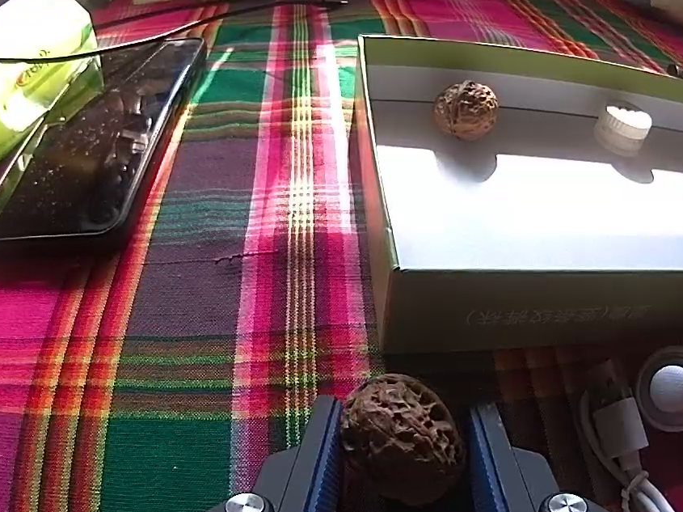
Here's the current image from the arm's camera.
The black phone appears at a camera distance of 18 cm.
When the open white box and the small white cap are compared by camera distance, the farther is the small white cap.
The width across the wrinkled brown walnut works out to 3 cm.
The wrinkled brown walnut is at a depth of 10 cm.
